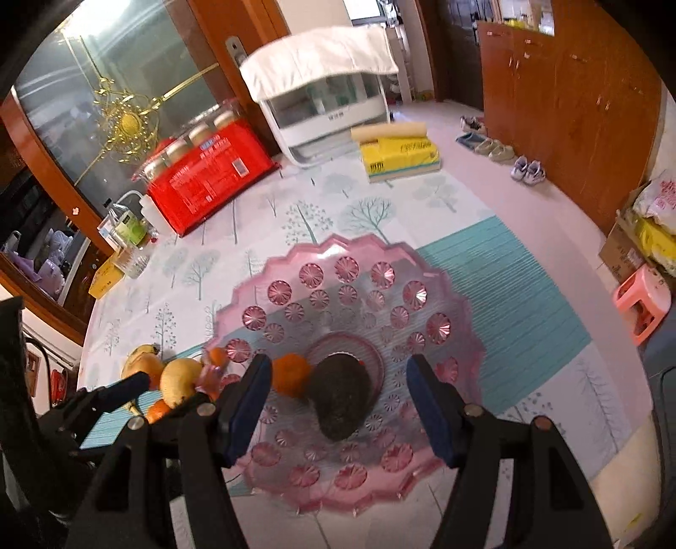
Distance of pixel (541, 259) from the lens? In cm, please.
26.6 centimetres
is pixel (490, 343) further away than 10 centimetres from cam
yes
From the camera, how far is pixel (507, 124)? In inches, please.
52.7 inches
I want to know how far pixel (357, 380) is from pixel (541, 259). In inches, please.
11.3 inches
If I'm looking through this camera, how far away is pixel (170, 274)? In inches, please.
18.8 inches
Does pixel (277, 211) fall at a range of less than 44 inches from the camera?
yes
